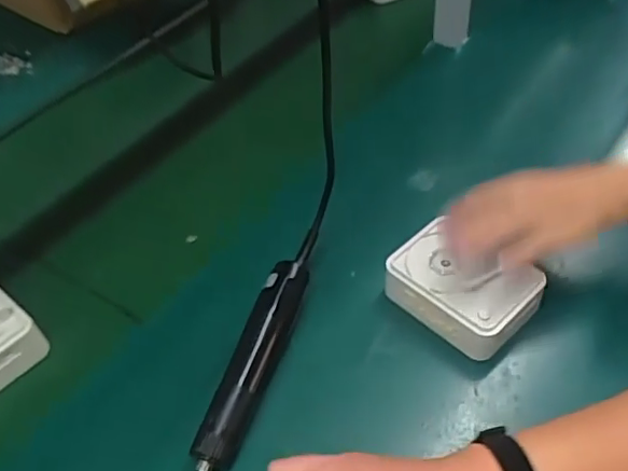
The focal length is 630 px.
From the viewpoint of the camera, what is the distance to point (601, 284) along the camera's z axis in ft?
2.06

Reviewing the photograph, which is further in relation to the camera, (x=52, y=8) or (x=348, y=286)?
(x=52, y=8)

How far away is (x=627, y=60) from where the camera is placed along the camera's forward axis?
1.04 meters

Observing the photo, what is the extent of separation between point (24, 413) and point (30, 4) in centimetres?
71.4

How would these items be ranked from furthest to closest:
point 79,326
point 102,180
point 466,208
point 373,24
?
point 373,24 → point 102,180 → point 79,326 → point 466,208

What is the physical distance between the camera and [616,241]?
24.38 inches

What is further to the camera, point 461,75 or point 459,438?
point 461,75

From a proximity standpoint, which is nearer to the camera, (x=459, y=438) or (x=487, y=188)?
(x=459, y=438)

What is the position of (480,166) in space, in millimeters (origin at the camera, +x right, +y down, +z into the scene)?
(300, -122, 1124)

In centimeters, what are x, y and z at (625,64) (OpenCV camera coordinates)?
(51.7, -28.2, 104.4)

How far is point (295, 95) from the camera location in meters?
0.92

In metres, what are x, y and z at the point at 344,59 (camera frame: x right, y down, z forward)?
(0.057, -0.314, 1.159)

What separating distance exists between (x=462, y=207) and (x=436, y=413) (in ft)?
0.63

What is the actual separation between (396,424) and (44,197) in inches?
25.31

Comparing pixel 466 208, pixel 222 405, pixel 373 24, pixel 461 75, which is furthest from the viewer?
pixel 373 24

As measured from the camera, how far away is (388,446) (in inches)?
20.55

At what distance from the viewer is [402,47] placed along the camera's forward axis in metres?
1.17

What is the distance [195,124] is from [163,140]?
0.191 feet

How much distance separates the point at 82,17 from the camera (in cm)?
102.5

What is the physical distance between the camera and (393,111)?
3.383 feet

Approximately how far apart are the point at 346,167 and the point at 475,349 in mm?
636

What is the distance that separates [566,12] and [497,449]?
76.9cm

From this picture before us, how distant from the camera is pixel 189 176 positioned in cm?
83.6
